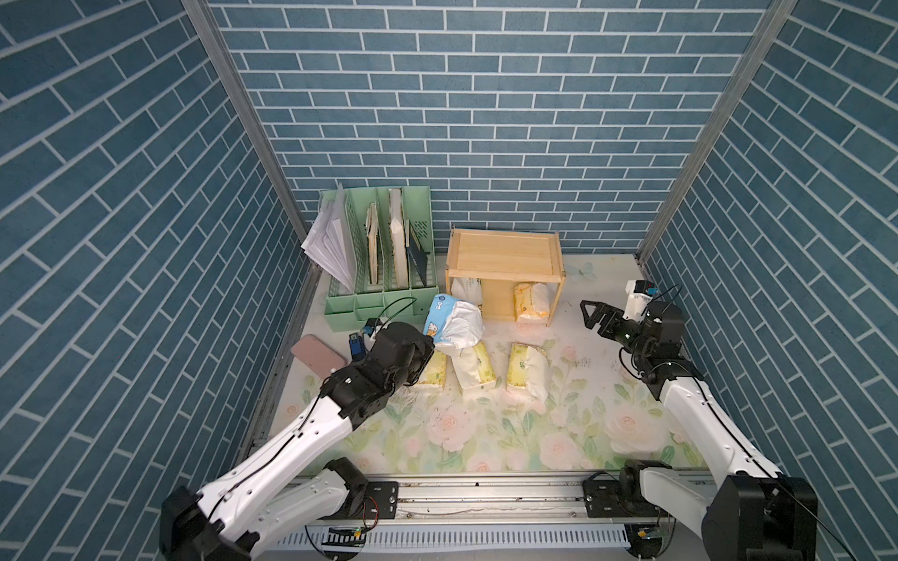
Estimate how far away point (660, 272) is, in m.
1.195
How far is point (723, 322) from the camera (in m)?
0.897
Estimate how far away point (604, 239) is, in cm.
123.0
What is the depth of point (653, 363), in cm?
62.1
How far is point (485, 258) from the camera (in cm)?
93.7
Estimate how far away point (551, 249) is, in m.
0.964
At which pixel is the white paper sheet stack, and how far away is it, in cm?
(331, 240), 90.3 cm
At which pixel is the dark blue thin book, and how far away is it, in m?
(418, 258), 1.044 m
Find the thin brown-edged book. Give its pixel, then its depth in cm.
(372, 218), 103.1 cm
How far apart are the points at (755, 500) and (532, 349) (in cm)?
57.5
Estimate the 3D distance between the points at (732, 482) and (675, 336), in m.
0.263
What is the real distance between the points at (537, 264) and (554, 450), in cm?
46.4
